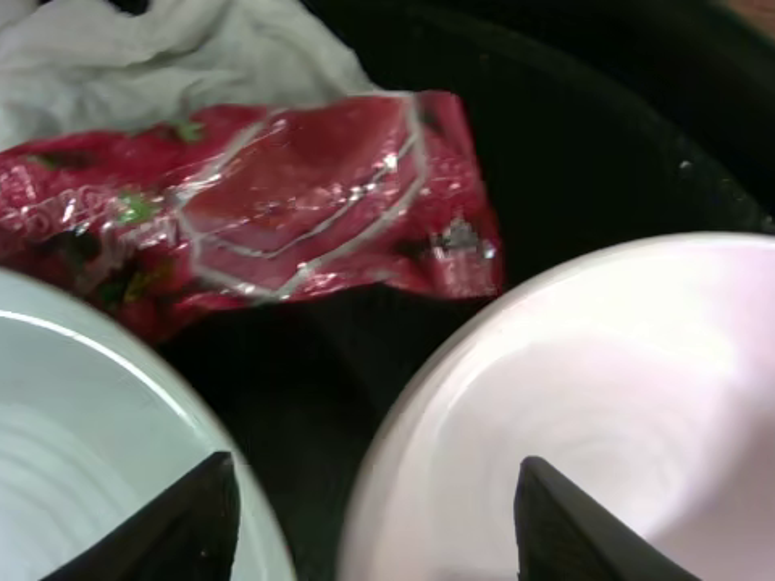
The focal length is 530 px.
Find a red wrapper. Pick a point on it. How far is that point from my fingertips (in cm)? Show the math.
Where the fingertips would meet: at (367, 480), depth: about 9.5 cm
Red wrapper: at (234, 208), depth: about 11.7 cm
Ahead = object depth - fingertip depth = 11.7 - 9.5 = 2.2 cm
Right of the fingertips: about -3.0 cm
Down from the fingertips: about -5.3 cm
Total distance = sqrt(ahead^2 + right^2 + down^2) = sqrt(2.2^2 + (-3.0)^2 + (-5.3)^2) = 6.5 cm
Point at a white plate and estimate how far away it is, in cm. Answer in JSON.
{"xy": [29, 422], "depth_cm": 13.2}
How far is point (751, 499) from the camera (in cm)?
13.0
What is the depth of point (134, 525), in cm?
6.6
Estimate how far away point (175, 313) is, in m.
0.125
